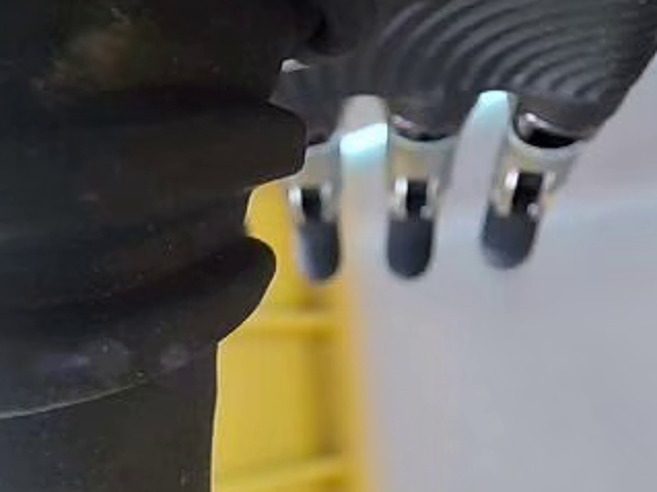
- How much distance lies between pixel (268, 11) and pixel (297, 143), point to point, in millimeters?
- ~15 mm.
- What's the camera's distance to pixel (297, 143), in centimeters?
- ~7.6 cm.
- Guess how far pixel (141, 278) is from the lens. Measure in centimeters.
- ~6.3 cm.
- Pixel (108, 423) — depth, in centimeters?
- ~6.6 cm.
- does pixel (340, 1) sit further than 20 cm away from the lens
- No.
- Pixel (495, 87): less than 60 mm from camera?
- No.
